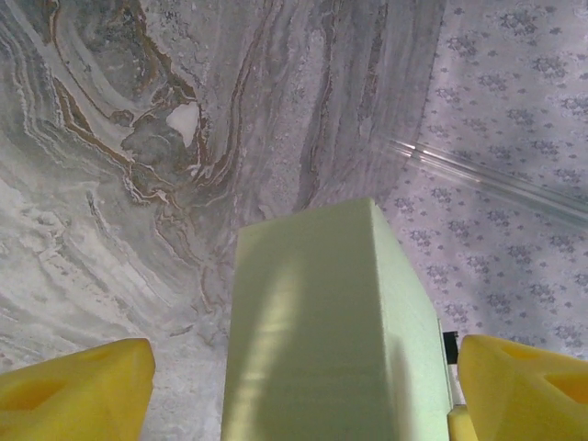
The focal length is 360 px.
Prompt: The box at pixel (322,322) and the surface at (318,46): distance, in centimeters?
Response: Looks like 21.8 centimeters.

Prompt: Is the surface at (102,314) farther from the camera than the box at pixel (322,322), or is it the other way around?
Response: The surface at (102,314), I'd say.

Prompt: Which is more close to camera, the surface at (311,265) or the surface at (318,46)?
Response: Pretty sure it's the surface at (311,265).

Prompt: Which object has the greater depth, the surface at (255,332) or the surface at (500,260)?
Response: The surface at (500,260) is the more distant one.

